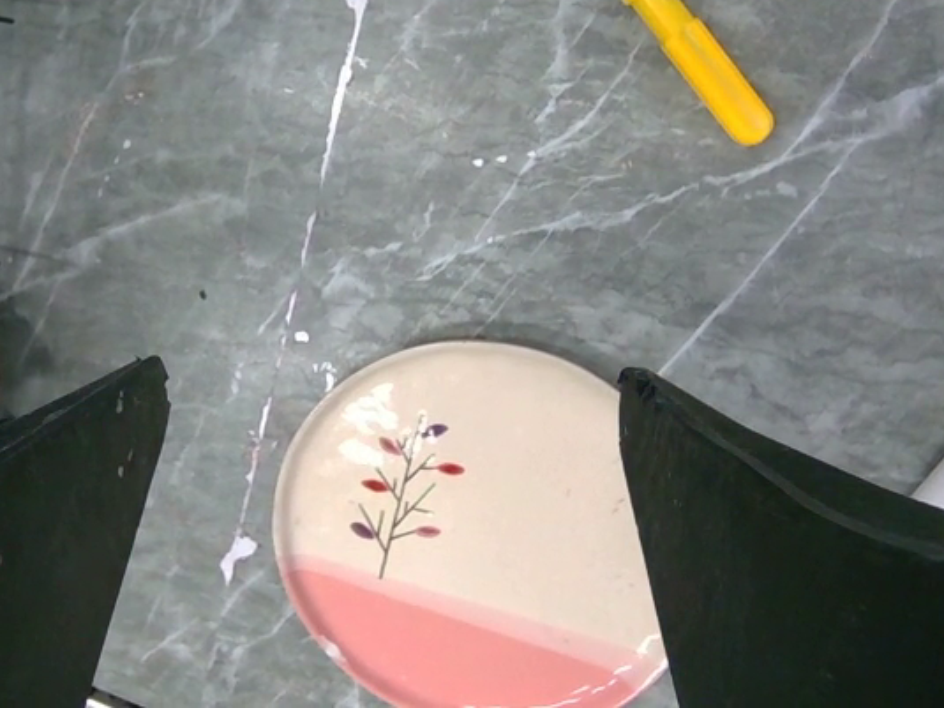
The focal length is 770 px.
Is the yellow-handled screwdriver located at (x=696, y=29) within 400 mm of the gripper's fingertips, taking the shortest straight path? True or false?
True
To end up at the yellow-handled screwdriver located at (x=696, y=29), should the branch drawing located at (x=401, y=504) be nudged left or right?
right
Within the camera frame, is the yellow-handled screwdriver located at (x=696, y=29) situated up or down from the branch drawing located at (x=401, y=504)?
up
